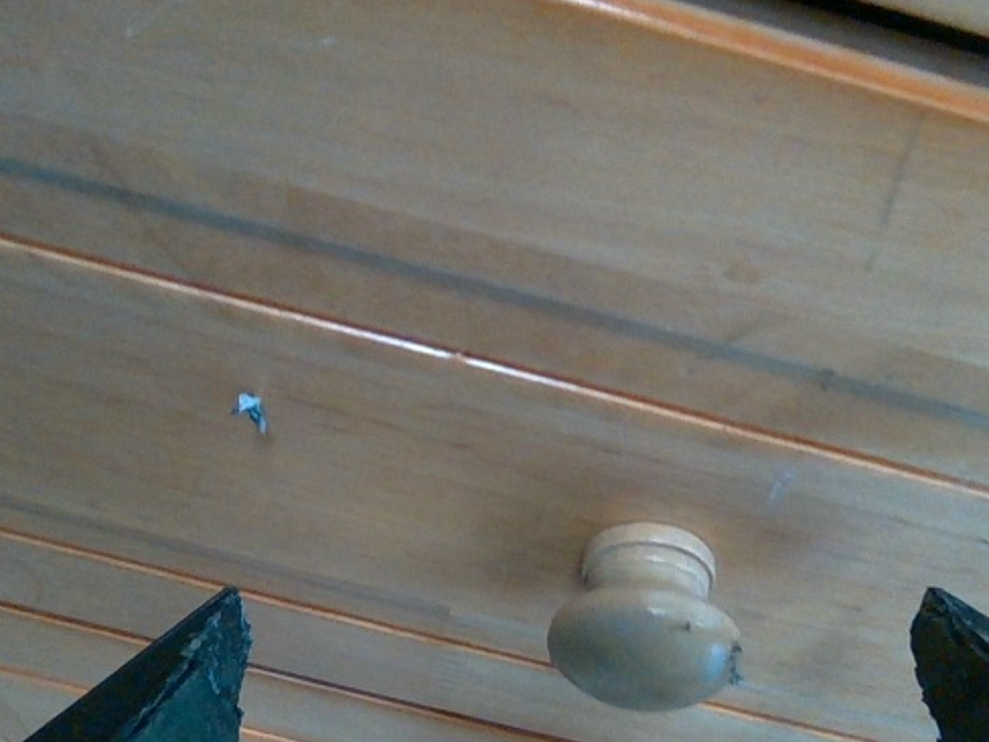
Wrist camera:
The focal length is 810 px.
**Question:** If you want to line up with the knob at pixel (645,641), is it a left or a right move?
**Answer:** Right.

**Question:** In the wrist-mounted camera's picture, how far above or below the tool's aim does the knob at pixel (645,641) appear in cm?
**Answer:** 0.4 cm down.

